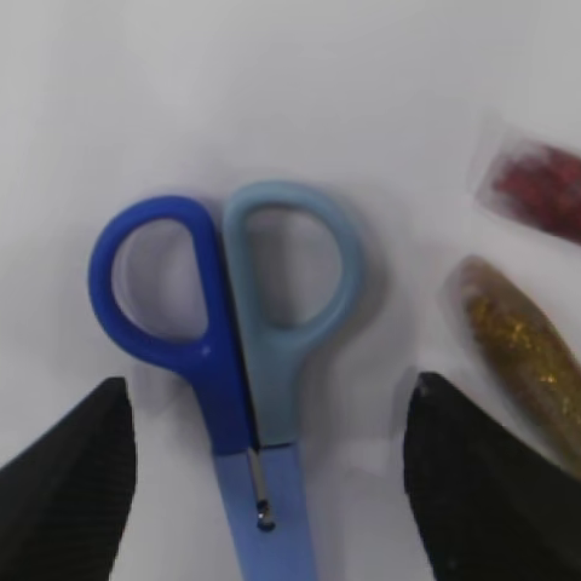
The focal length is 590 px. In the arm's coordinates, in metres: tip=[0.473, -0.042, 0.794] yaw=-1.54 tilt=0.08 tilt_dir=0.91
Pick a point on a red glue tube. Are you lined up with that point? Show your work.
Red glue tube: at (579, 200)
Going straight down, the gripper lands at: (267, 392)
Offset right in the picture ≈ 0.054 m
Offset up in the picture ≈ 0.041 m
Picture right, in the arm's axes = (cos(yaw), sin(yaw)) = (cos(-1.54), sin(-1.54)) = (0.031, -1.000)
Picture up, in the arm's axes = (-sin(yaw), cos(yaw)) = (1.000, 0.031)
Move = offset right * picture right + offset up * picture up = 0.054 * (0.031, -1.000) + 0.041 * (1.000, 0.031) = (0.043, -0.053) m
Goal = tip + move = (0.473, -0.042) + (0.043, -0.053) = (0.516, -0.095) m
Length of the move = sqrt(0.043^2 + (-0.053)^2) = 0.068 m
Lined up (within 0.02 m)? 0.068 >= 0.02, so no
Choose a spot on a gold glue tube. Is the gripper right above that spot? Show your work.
Gold glue tube: at (548, 387)
Going straight down, the gripper lands at: (267, 392)
Offset right in the picture ≈ 0.053 m
Offset up in the picture ≈ 0.006 m
Picture right, in the arm's axes = (cos(yaw), sin(yaw)) = (cos(-1.54), sin(-1.54)) = (0.031, -1.000)
Picture up, in the arm's axes = (-sin(yaw), cos(yaw)) = (1.000, 0.031)
Move = offset right * picture right + offset up * picture up = 0.053 * (0.031, -1.000) + 0.006 * (1.000, 0.031) = (0.008, -0.053) m
Goal = tip + move = (0.473, -0.042) + (0.008, -0.053) = (0.481, -0.095) m
Length of the move = sqrt(0.008^2 + (-0.053)^2) = 0.054 m
Lined up (within 0.02 m)? 0.054 >= 0.02, so no
